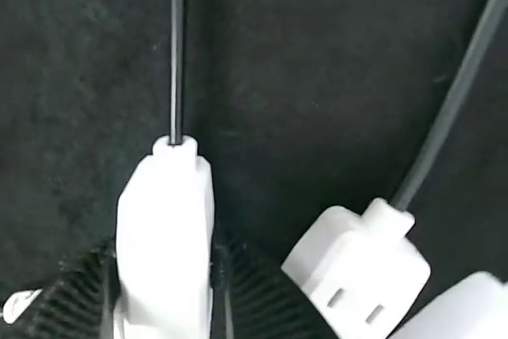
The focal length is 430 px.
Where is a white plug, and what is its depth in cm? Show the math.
Position in the image: (354, 264)
Endpoints: (314, 224), (407, 310)
Size in the image = sqrt((407 - 314)^2 + (310 - 224)^2) = 127 px
True size ≈ 3.3 cm
Depth = focal length * true size / size in the image = 430 * 3.3 / 127 = 11.2 cm
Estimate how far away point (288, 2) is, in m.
0.095
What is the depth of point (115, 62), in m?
0.103
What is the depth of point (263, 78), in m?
0.103
